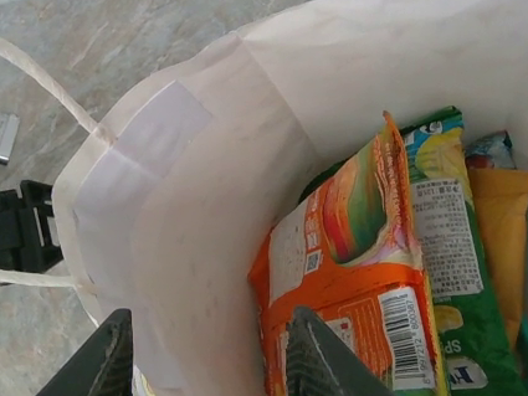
(1) From the camera's view, is the claim 'the orange packet seen at column 345, row 292 is not left of the green packet seen at column 457, row 267' mistaken?
Solution: yes
(2) Sweeping across the image from its left edge, which of the green packet seen at column 457, row 267 or the orange packet seen at column 345, row 292 would the gripper draw level with first?
Solution: the orange packet
